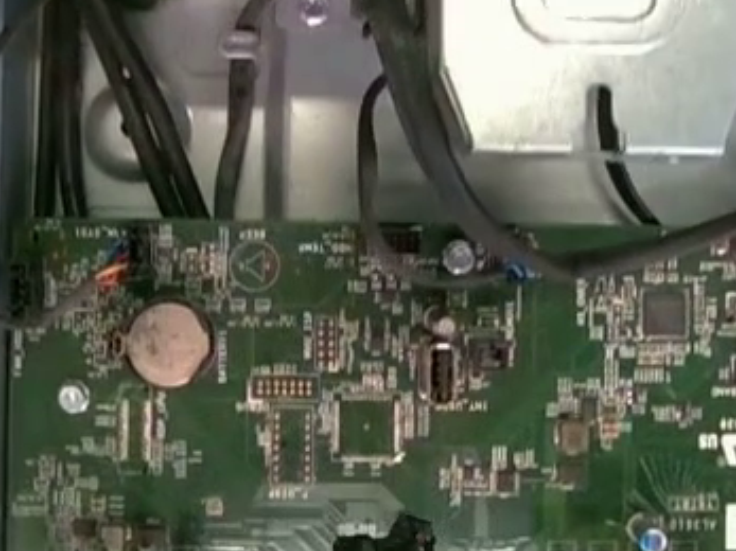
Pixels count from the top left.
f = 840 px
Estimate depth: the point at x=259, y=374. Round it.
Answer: 0.21 meters.
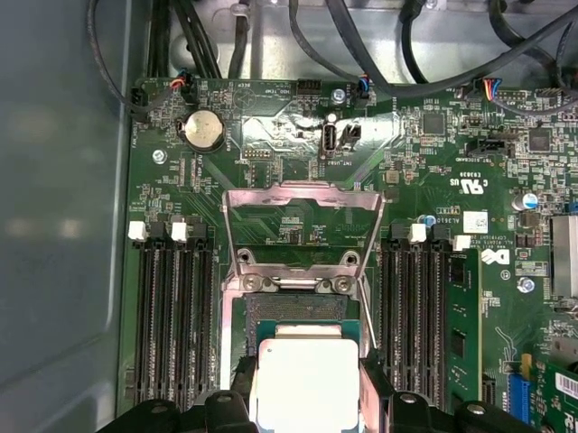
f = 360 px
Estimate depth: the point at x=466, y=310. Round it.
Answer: 0.16 meters.
